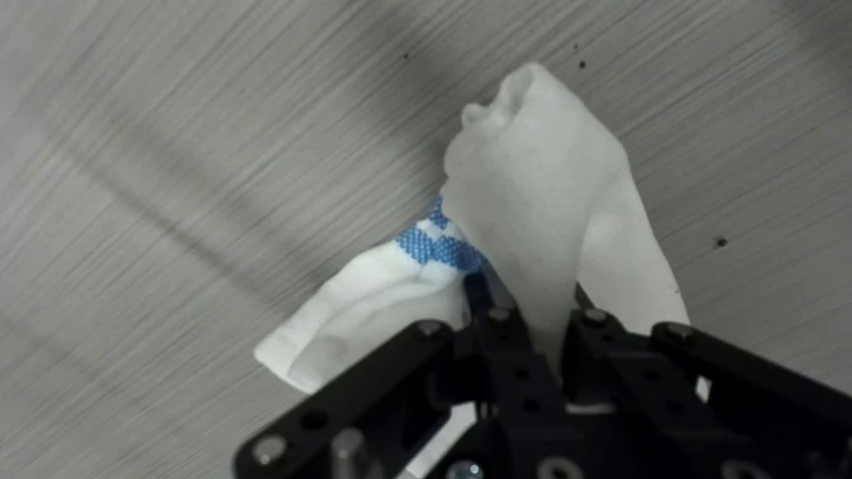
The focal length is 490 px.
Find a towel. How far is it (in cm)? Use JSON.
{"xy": [536, 215], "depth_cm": 14.1}
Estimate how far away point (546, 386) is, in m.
0.09
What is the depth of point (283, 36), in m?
0.14
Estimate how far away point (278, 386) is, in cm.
22.7
